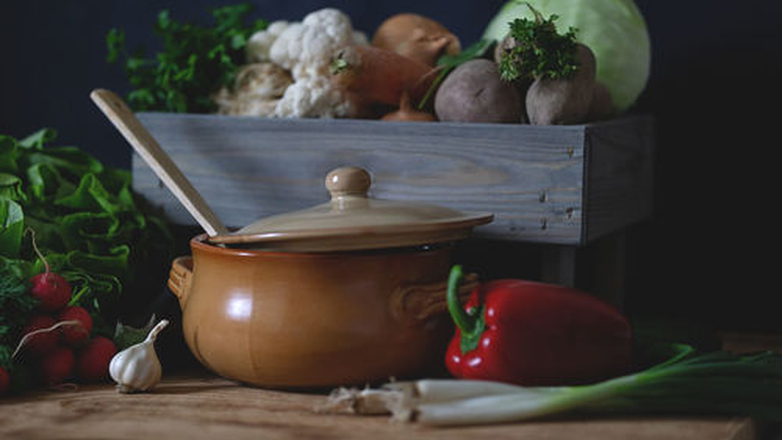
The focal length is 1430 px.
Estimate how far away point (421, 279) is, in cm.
112.1
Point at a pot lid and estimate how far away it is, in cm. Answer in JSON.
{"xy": [357, 223], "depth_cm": 107.8}
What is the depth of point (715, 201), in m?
1.474
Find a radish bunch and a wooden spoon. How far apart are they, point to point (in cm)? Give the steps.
Radish bunch: at (63, 337), depth ~ 115.1 cm
Wooden spoon: at (158, 160), depth ~ 125.8 cm
Difference in the image plane ~ 15.9 cm
Depth difference = 125.8 - 115.1 = 10.7 cm
Distance = sqrt(difference in the image plane**2 + depth difference**2) = sqrt(15.9**2 + 10.7**2) = 19.2 cm
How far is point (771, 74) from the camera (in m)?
1.444
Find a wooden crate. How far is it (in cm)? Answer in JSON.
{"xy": [415, 169], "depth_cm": 124.6}
